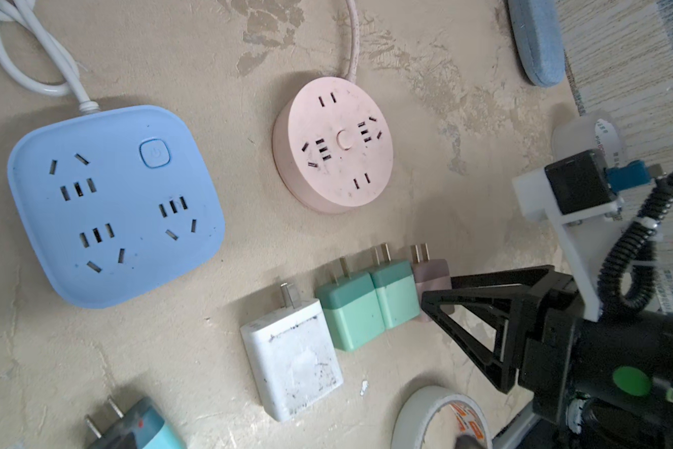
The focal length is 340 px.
To slide the round pink power strip seen at column 332, row 139 toward the blue square power strip seen at column 113, row 190, which way should I push it, right or left, from the camera's view?
=> left
Claim one: the round pink power strip seen at column 332, row 139 sits left of the blue square power strip seen at column 113, row 190. Claim two: the round pink power strip seen at column 332, row 139 sits right of the blue square power strip seen at column 113, row 190. Which claim is false, the first claim or the second claim?
=> the first claim
